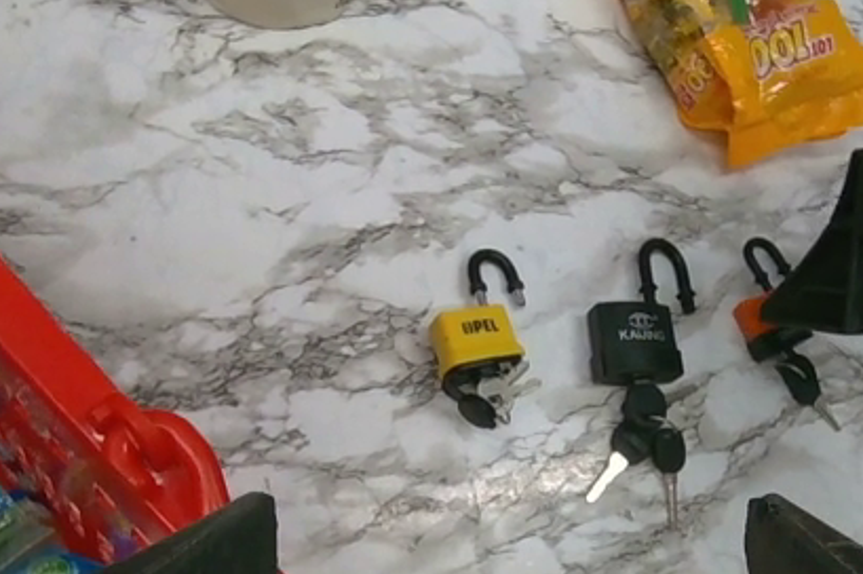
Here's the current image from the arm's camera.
Operator: Say whether the arm needs to shift left or right to align with the thin key @ x=665, y=448. Answer in a sentence.
Robot: The answer is right.
Operator: How far laterally do the gripper fingers have to travel to be aligned with the padlock @ x=634, y=347? Tell me briefly.
Robot: Roughly 2.3 inches right for the padlock @ x=634, y=347.
